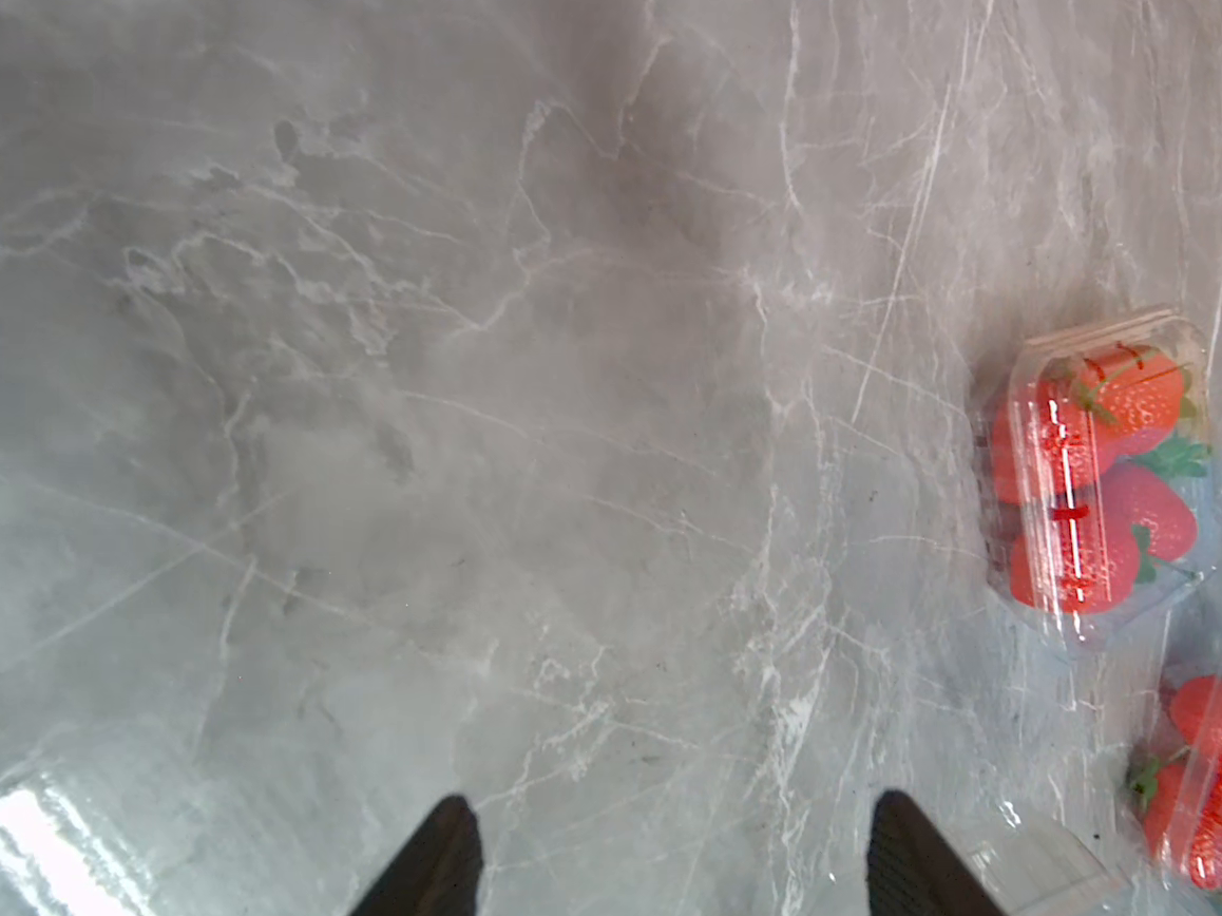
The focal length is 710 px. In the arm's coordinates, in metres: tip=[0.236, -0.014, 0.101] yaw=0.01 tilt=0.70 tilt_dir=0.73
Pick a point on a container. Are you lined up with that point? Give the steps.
Container: at (1091, 426)
Where the gripper would land if lowered straight down: (485, 645)
Gap right in the image ~ 0.188 m
Gap up in the image ~ 0.046 m
Image right, in the arm's axes = (cos(yaw), sin(yaw)) = (cos(0.01), sin(0.01)) = (1.000, 0.010)
Image up, in the arm's axes = (-sin(yaw), cos(yaw)) = (-0.010, 1.000)
Move = gap right * image right + gap up * image up = 0.188 * (1.000, 0.010) + 0.046 * (-0.010, 1.000) = (0.188, 0.048) m
New position = tip + move = (0.236, -0.014) + (0.188, 0.048) = (0.424, 0.034) m
Distance to move = sqrt(0.188**2 + 0.048**2) = 0.194 m
Lined up (within 0.02 m)? 0.194 >= 0.02, so no
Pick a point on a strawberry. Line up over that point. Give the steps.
Strawberry: at (1084, 576)
Where the gripper would land if lowered straight down: (485, 645)
Gap right in the image ~ 0.187 m
Gap up in the image ~ 0.000 m
Image right, in the arm's axes = (cos(yaw), sin(yaw)) = (cos(0.01), sin(0.01)) = (1.000, 0.010)
Image up, in the arm's axes = (-sin(yaw), cos(yaw)) = (-0.010, 1.000)
Move = gap right * image right + gap up * image up = 0.187 * (1.000, 0.010) + 0.000 * (-0.010, 1.000) = (0.187, 0.002) m
New position = tip + move = (0.236, -0.014) + (0.187, 0.002) = (0.423, -0.012) m
Distance to move = sqrt(0.187**2 + 0.002**2) = 0.187 m
Lined up already (within 0.02 m)? 0.187 >= 0.02, so no
